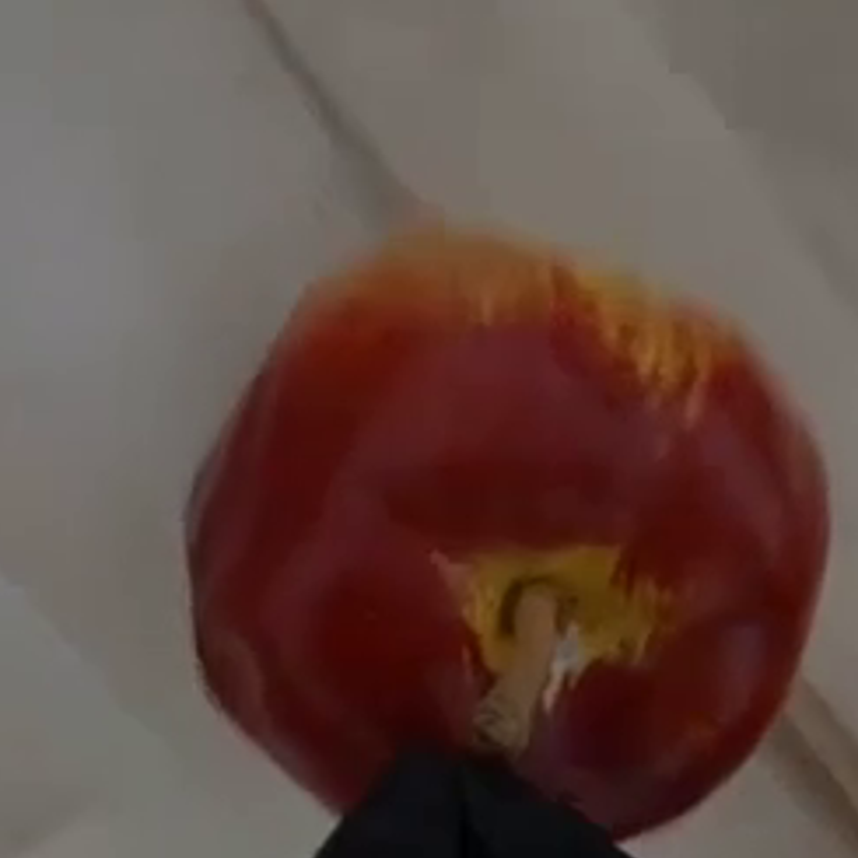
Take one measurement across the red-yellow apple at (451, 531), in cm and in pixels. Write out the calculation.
Physical size ≈ 7.1 cm
Endpoints: (204, 470), (812, 622)
Size in pixels = √((812 − 204)² + (622 − 470)²) = 627 px
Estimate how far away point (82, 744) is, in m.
0.206
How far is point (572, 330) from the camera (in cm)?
11.4
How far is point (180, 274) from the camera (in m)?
0.186
